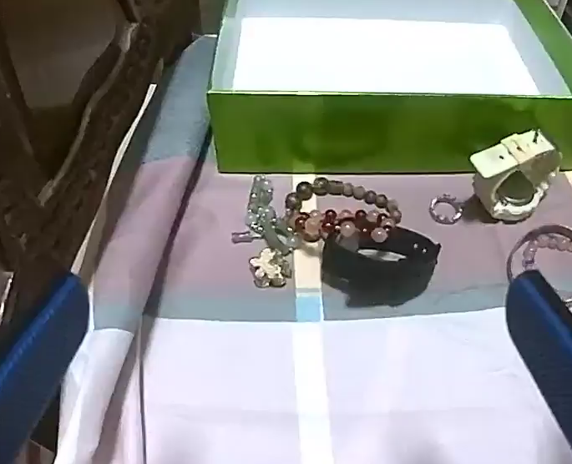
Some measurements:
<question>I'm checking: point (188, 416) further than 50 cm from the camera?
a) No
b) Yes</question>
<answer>a) No</answer>
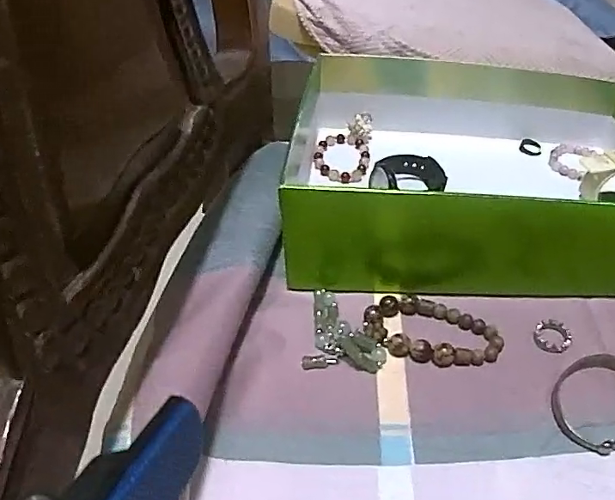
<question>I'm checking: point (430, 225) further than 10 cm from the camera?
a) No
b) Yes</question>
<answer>b) Yes</answer>
